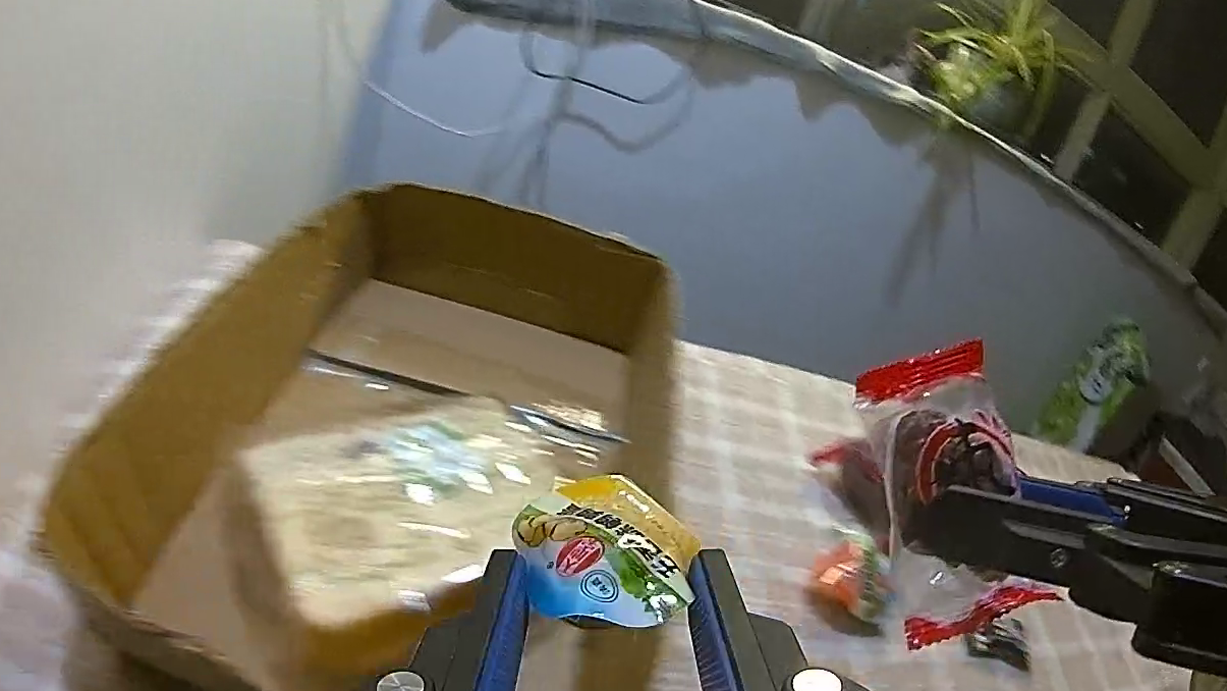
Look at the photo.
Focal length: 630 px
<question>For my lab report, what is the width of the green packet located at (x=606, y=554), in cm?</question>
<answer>It measures about 3.5 centimeters.</answer>
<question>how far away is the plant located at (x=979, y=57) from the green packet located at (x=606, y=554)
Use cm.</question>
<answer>My estimate is 81.4 centimeters.</answer>
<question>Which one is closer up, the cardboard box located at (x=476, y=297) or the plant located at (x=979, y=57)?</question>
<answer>Going with the cardboard box.</answer>
